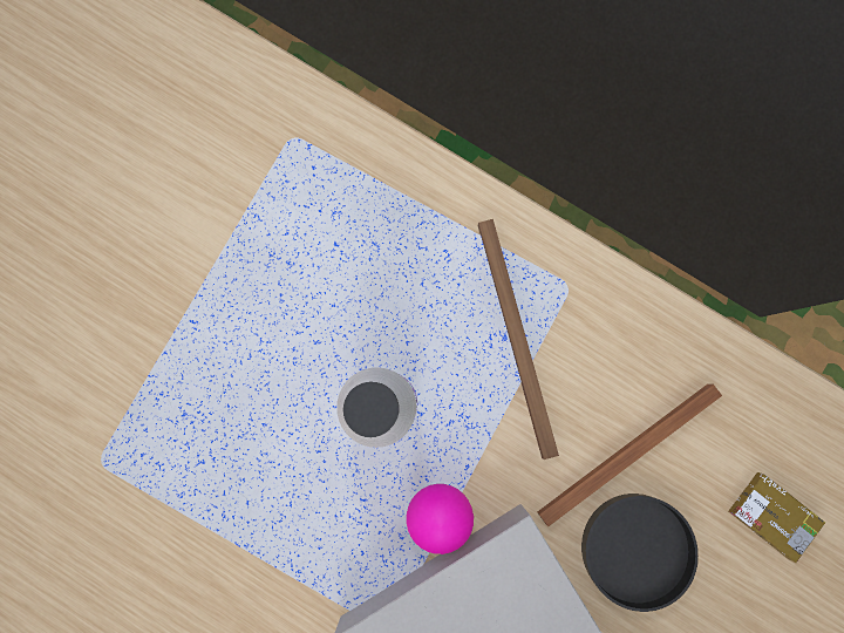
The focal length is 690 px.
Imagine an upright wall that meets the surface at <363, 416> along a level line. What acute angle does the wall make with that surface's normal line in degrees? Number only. 0
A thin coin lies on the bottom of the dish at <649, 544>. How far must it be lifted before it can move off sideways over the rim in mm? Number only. 12
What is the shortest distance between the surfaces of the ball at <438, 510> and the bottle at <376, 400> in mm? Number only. 42
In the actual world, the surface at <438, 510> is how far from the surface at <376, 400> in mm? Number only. 135
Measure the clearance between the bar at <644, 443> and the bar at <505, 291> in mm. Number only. 25
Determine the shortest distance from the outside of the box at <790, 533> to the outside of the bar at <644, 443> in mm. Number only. 63
